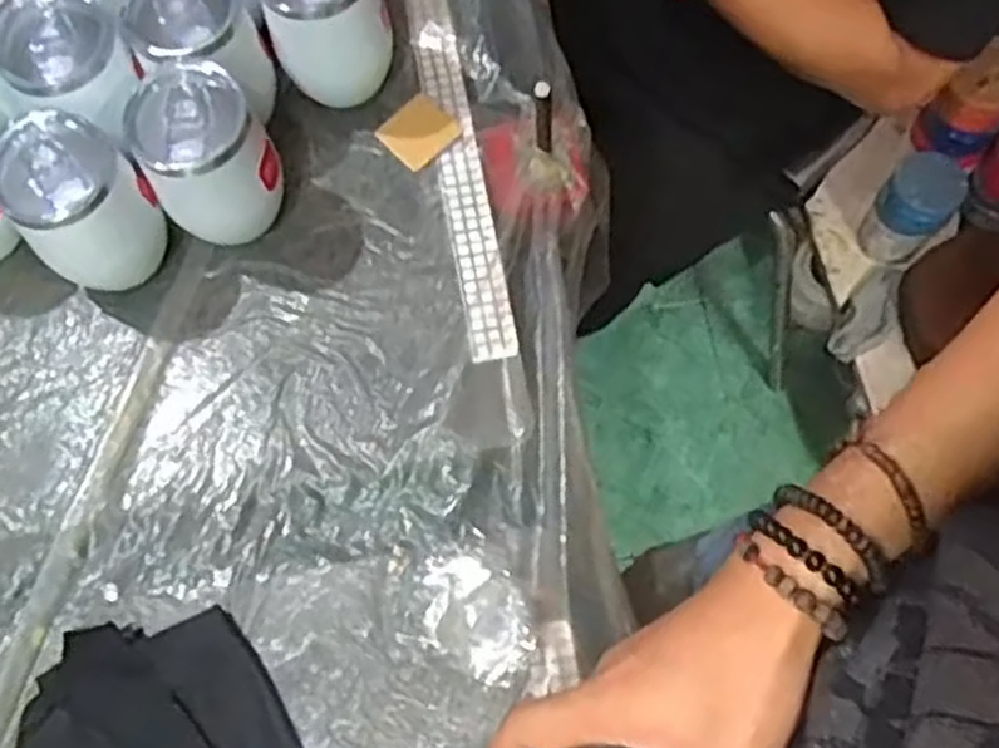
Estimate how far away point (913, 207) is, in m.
1.223
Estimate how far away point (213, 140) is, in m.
0.605
